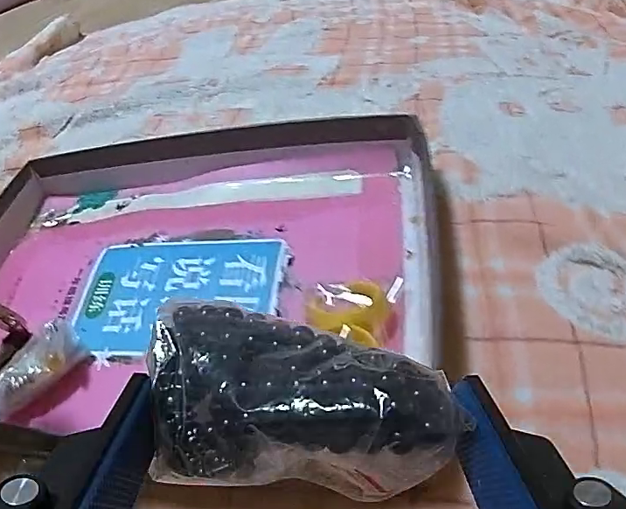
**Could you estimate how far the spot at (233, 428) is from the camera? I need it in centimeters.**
10 cm.

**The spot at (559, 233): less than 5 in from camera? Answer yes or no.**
No.

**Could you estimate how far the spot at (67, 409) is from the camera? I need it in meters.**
0.25 m.

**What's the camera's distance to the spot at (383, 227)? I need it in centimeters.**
31 cm.

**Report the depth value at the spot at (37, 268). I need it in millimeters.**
337 mm.

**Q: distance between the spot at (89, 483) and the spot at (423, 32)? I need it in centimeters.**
55 cm.

